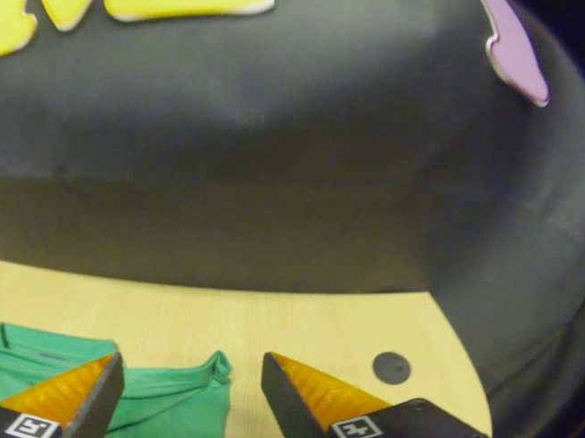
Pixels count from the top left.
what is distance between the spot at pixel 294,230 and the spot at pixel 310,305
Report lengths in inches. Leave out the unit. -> 5.2
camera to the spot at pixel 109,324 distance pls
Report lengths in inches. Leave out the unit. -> 9.7
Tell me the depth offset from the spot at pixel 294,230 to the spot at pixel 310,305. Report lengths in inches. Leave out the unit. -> 2.5
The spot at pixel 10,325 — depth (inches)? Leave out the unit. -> 7.0
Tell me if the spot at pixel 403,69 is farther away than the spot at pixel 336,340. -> Nope
